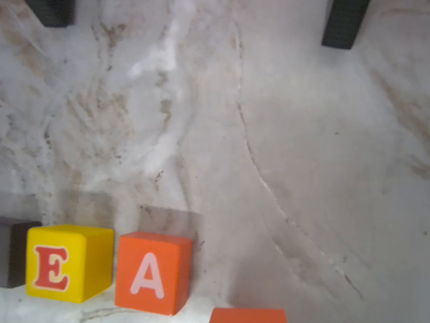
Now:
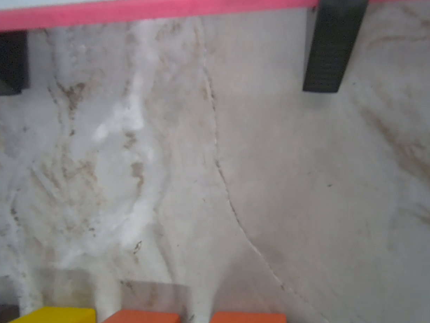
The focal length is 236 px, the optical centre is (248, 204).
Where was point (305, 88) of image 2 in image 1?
[323, 43]
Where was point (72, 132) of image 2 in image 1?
[109, 68]
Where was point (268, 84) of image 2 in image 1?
[291, 40]
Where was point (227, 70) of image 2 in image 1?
[256, 25]
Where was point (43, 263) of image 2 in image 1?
[69, 185]
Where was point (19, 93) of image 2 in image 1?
[65, 27]
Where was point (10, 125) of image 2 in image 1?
[52, 56]
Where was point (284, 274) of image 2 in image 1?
[289, 209]
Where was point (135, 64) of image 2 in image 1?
[174, 12]
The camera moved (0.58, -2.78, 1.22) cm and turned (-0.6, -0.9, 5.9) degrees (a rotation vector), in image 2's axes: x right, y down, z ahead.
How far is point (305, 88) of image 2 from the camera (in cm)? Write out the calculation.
Match in image 1: (323, 43)
Lens distortion: small, but non-square pixels can throw off triangulation
Depth by eye ≈ 8.5 cm
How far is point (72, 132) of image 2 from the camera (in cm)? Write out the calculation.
Match in image 1: (109, 68)
Lens distortion: small, but non-square pixels can throw off triangulation
Depth by eye ≈ 10.9 cm
